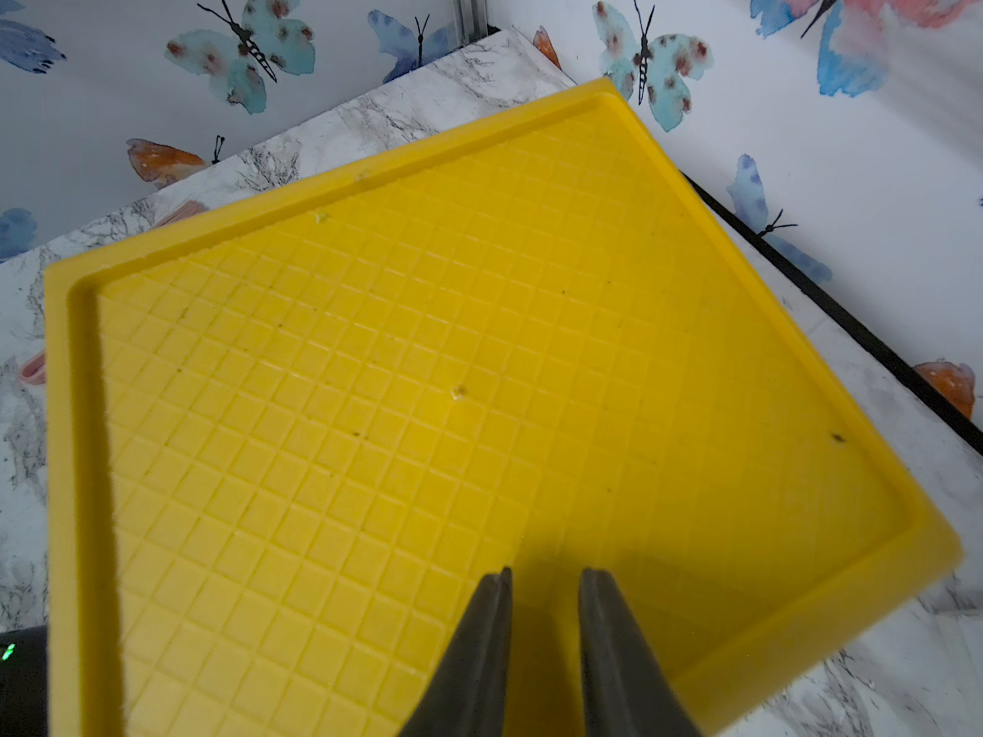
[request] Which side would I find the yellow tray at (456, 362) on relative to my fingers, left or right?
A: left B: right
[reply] A: left
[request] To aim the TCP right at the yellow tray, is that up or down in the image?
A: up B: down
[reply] A: up
